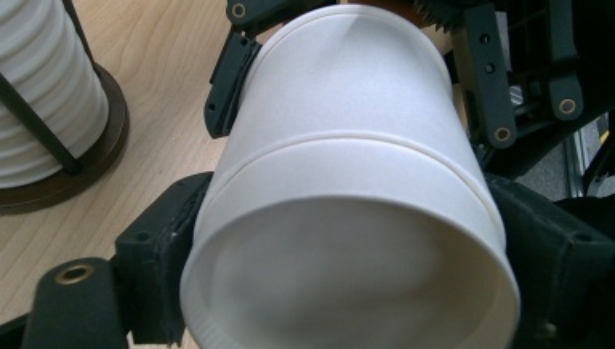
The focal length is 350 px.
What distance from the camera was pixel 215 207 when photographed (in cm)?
6.8

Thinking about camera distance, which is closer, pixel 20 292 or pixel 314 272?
pixel 314 272

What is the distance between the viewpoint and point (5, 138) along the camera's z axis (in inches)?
5.71

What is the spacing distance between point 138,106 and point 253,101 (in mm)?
168

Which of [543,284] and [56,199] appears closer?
[543,284]

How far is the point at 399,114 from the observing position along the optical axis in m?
0.070

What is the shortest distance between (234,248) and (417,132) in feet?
0.149

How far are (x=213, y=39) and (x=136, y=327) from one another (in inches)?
9.30

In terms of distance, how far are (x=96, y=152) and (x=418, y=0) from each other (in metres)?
0.177

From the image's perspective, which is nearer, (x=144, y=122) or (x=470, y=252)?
(x=470, y=252)

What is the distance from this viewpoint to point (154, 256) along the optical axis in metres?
0.065

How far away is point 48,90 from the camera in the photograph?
0.475 ft

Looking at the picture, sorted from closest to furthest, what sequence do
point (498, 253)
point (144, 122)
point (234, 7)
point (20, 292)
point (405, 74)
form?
point (498, 253), point (405, 74), point (234, 7), point (20, 292), point (144, 122)

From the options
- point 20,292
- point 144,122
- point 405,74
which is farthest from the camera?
point 144,122

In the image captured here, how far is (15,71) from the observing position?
0.417ft

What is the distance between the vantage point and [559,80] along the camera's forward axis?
11.2cm

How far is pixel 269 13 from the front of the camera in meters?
0.112

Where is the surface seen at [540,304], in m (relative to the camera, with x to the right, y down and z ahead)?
(0.046, 0.026, 0.068)

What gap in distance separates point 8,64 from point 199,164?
0.104 metres

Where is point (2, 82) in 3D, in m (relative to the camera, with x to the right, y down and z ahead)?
(-0.106, -0.032, 0.119)

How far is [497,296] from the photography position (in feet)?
0.234

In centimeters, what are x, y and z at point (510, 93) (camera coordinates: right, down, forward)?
(6.8, -2.7, 11.7)

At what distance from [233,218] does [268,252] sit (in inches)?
0.75
